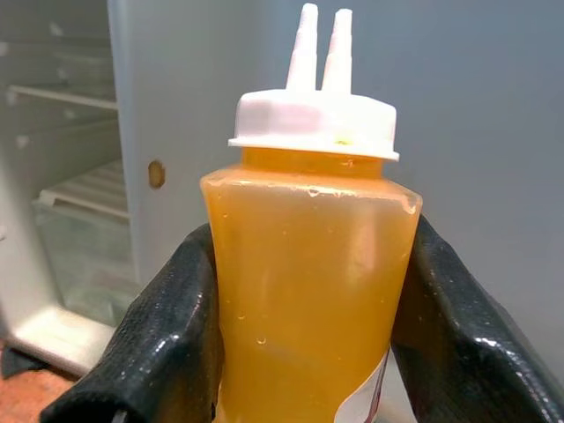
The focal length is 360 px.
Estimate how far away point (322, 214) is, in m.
0.062
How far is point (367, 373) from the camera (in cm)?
7.3
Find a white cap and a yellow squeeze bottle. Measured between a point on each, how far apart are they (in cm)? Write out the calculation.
White cap: pixel (330, 119), depth: about 6.4 cm
Yellow squeeze bottle: pixel (314, 233), depth: about 6.3 cm
Gap across the image: about 2.0 cm
Depth gap = 6.4 - 6.3 = 0.1 cm
Total distance = sqrt(gap across the image^2 + depth gap^2) = sqrt(2.0^2 + 0.1^2) = 2.0 cm
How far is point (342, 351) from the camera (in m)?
0.070
